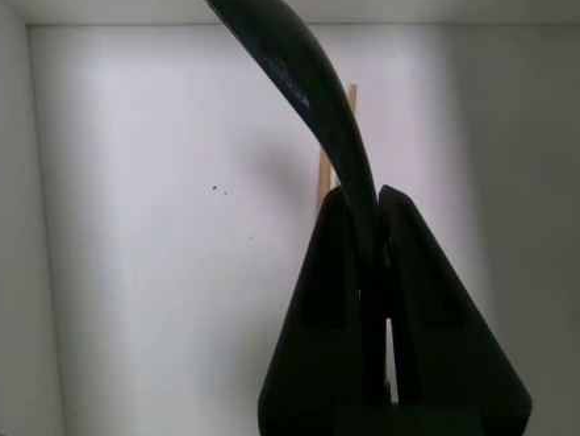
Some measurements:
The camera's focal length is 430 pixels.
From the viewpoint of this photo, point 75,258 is 23.1 centimeters away.
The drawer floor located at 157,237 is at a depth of 23.5 centimeters.
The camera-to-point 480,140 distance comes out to 26.1 centimeters.
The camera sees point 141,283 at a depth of 23.3 centimeters.
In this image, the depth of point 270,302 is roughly 23.9 centimeters.
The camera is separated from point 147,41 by 24.1 centimeters.
